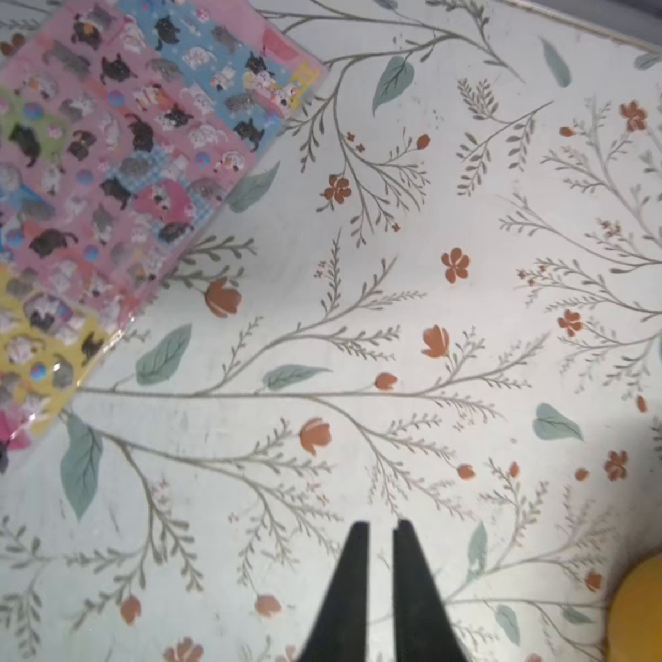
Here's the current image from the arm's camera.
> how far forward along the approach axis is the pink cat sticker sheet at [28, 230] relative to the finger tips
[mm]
95 millimetres
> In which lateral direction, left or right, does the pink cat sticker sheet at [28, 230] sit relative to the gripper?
left
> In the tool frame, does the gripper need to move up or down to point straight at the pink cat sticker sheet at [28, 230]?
up
